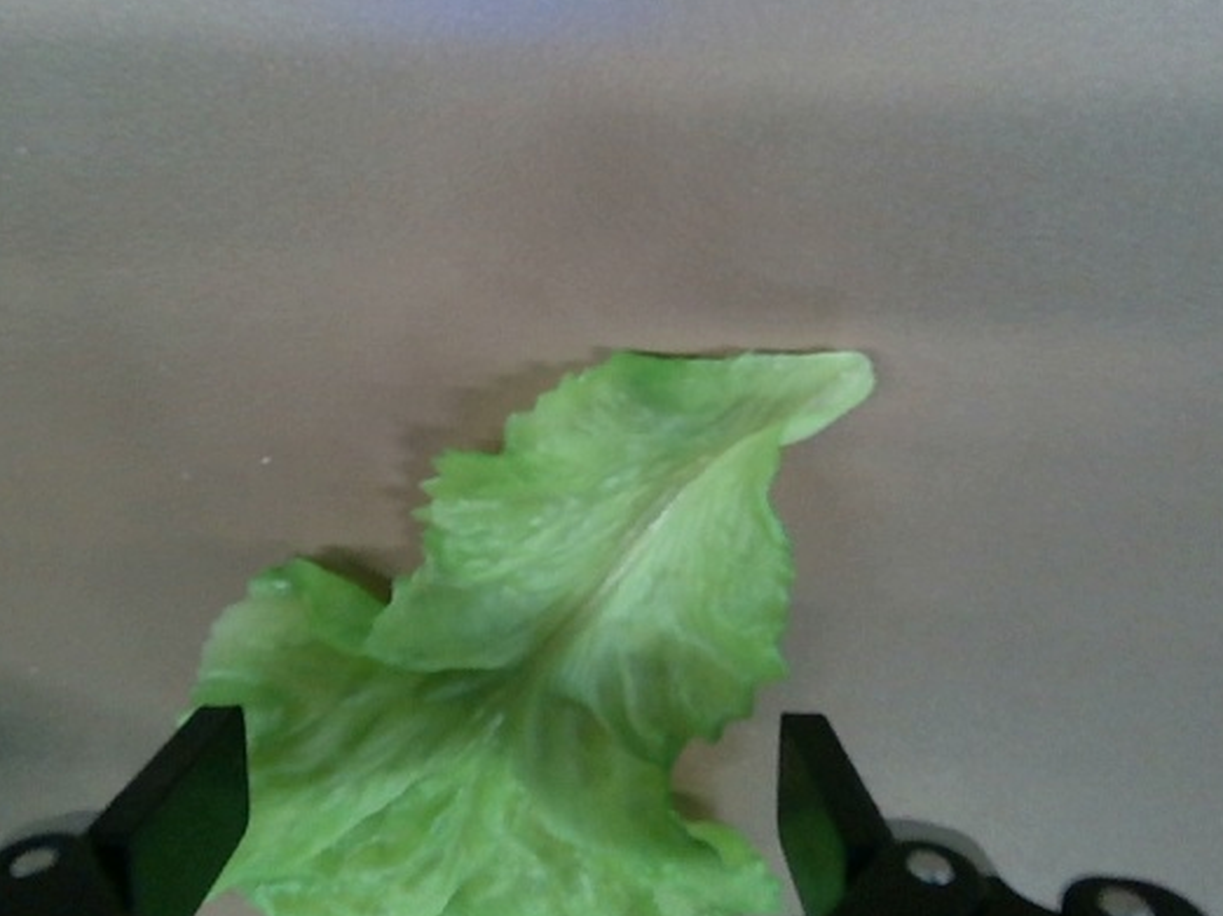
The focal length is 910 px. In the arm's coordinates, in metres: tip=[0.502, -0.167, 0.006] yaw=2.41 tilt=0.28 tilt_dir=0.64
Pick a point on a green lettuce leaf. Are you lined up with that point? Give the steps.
Green lettuce leaf: at (467, 739)
Where the gripper would land: (519, 731)
Offset right in the image ≈ -0.009 m
Offset up in the image ≈ 0.003 m
Image right, in the arm's axes = (cos(yaw), sin(yaw)) = (cos(2.41), sin(2.41)) = (-0.744, 0.668)
Image up, in the arm's axes = (-sin(yaw), cos(yaw)) = (-0.668, -0.744)
Move = offset right · image right + offset up · image up = -0.009 · (-0.744, 0.668) + 0.003 · (-0.668, -0.744) = (0.005, -0.008) m
Target = tip + move = (0.502, -0.167) + (0.005, -0.008) = (0.507, -0.175) m
Length of the move = √(0.005² + (-0.008)²) = 0.009 m
Lined up (within 0.02 m)? 0.009 < 0.02, so yes
